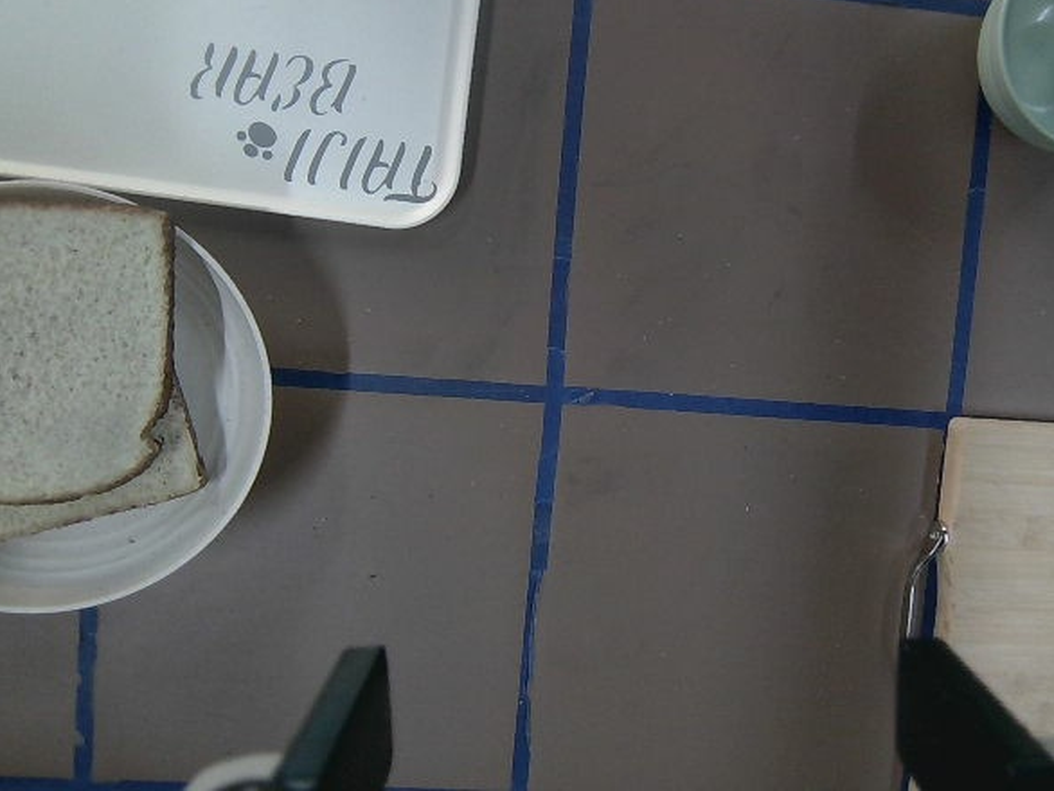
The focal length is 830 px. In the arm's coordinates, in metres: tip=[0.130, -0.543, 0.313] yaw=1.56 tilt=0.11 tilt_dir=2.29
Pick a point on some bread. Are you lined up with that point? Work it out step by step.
Bread: at (81, 268)
Where the gripper would land: (552, 453)
Gap right in the picture ≈ -0.215 m
Gap up in the picture ≈ 0.099 m
Picture right, in the arm's axes = (cos(yaw), sin(yaw)) = (cos(1.56), sin(1.56)) = (0.011, 1.000)
Picture up, in the arm's axes = (-sin(yaw), cos(yaw)) = (-1.000, 0.011)
Move = gap right * picture right + gap up * picture up = -0.215 * (0.011, 1.000) + 0.099 * (-1.000, 0.011) = (-0.101, -0.214) m
New position = tip + move = (0.130, -0.543) + (-0.101, -0.214) = (0.029, -0.757) m
Length of the move = sqrt((-0.101)^2 + (-0.214)^2) = 0.237 m
Lined up (within 0.02 m)? 0.237 >= 0.02, so no
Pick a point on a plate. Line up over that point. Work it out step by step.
Plate: at (87, 565)
Where the gripper would land: (552, 453)
Gap right in the picture ≈ -0.244 m
Gap up in the picture ≈ -0.050 m
Picture right, in the arm's axes = (cos(yaw), sin(yaw)) = (cos(1.56), sin(1.56)) = (0.011, 1.000)
Picture up, in the arm's axes = (-sin(yaw), cos(yaw)) = (-1.000, 0.011)
Move = gap right * picture right + gap up * picture up = -0.244 * (0.011, 1.000) + (-0.050) * (-1.000, 0.011) = (0.047, -0.245) m
New position = tip + move = (0.130, -0.543) + (0.047, -0.245) = (0.177, -0.788) m
Length of the move = sqrt(0.047^2 + (-0.245)^2) = 0.249 m
Lined up before moving (within 0.02 m)? 0.249 >= 0.02, so no
